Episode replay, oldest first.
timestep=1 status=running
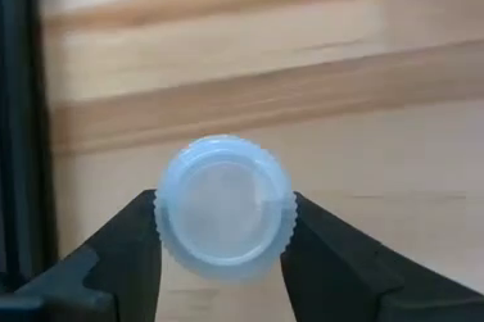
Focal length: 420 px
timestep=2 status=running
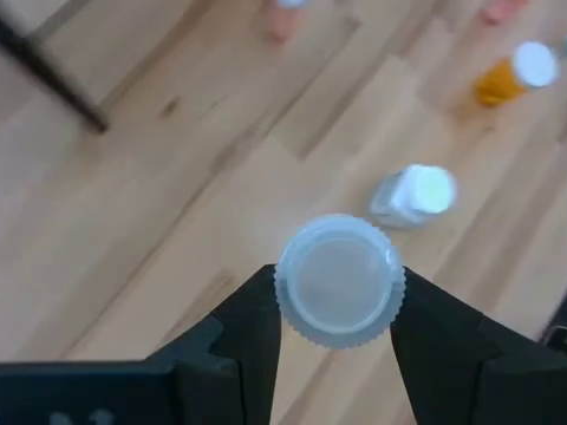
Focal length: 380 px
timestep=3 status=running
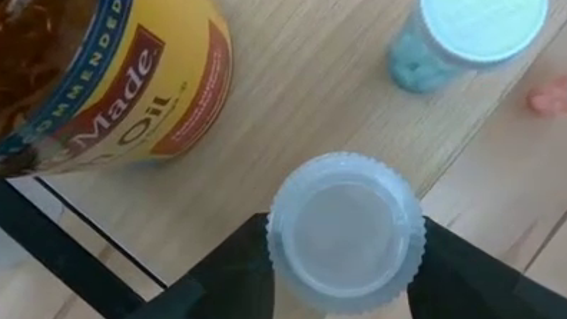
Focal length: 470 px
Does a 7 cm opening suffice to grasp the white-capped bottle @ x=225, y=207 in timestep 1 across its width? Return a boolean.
true
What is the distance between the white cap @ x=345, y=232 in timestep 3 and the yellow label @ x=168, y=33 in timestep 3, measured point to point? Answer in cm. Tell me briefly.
About 5.3 cm.
